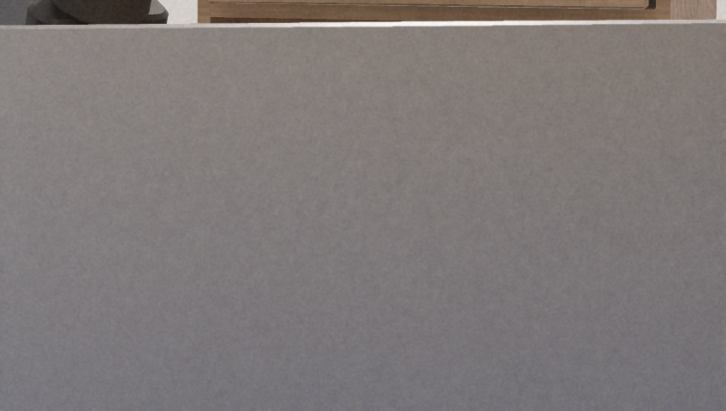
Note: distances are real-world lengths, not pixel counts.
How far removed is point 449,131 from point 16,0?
227.4 centimetres

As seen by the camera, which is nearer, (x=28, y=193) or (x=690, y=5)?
(x=28, y=193)

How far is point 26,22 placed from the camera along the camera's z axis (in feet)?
4.395

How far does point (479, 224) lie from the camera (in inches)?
23.09

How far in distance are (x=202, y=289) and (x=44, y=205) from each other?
5.4 centimetres

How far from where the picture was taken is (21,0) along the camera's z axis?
9.105 ft

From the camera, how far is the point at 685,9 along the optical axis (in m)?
1.148

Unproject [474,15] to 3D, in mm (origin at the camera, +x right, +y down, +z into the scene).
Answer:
(67, -114, 1140)

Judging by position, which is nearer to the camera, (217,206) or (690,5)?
(217,206)

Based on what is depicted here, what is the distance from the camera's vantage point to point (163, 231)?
1.894ft

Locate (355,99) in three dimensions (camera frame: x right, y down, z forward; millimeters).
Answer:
(-2, -32, 577)

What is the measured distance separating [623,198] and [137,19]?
2.620ft

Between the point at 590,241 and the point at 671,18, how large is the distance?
54.0 centimetres

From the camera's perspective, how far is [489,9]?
3.729 feet

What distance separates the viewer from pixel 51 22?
1.323m

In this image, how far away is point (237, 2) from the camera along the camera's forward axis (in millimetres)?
1177

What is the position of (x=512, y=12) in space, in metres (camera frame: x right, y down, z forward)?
(0.089, -0.115, 1.132)

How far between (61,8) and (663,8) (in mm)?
449

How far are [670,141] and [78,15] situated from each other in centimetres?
80.2

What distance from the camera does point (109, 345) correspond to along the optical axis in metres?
0.581
